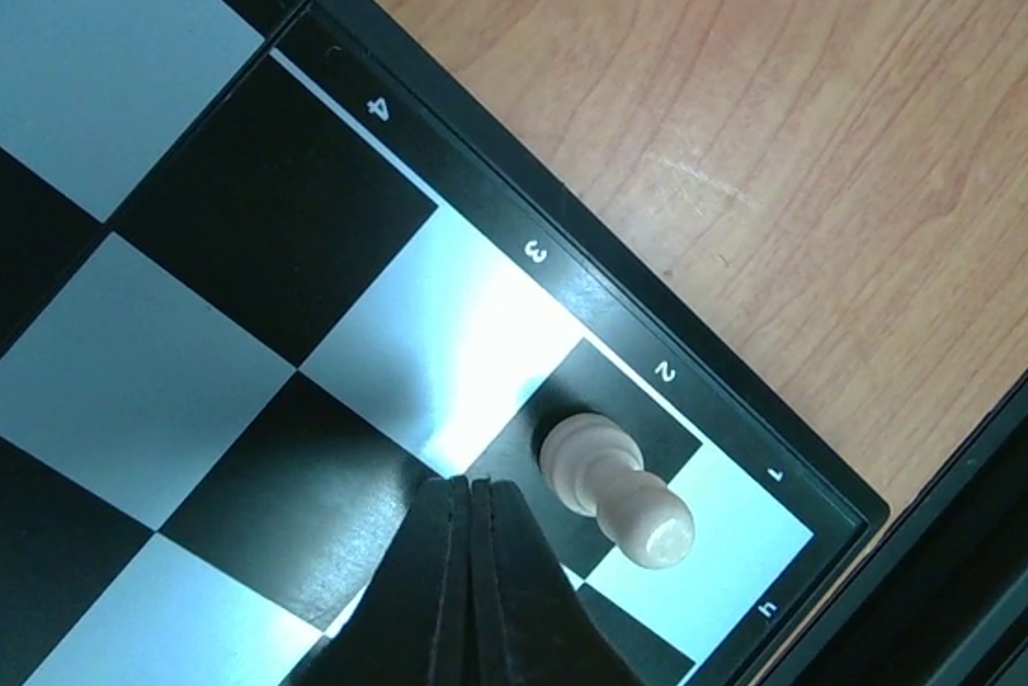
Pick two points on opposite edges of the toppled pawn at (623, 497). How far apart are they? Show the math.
Physical size ≈ 2.8 cm
Opposite edges: (554, 428), (683, 557)
Apparent size = √((683 − 554)² + (557 − 428)²) = 182 px
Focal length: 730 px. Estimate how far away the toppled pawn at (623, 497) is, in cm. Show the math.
Distance = focal length × physical size ÷ apparent size = 730 × 2.8 ÷ 182 = 11.2 cm
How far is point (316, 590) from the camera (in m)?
0.114
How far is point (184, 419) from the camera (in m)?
0.104
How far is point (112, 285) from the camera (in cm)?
9.8
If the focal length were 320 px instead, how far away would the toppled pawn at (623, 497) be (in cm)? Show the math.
Distance = focal length × physical size ÷ apparent size = 320 × 2.8 ÷ 182 = 4.9 cm
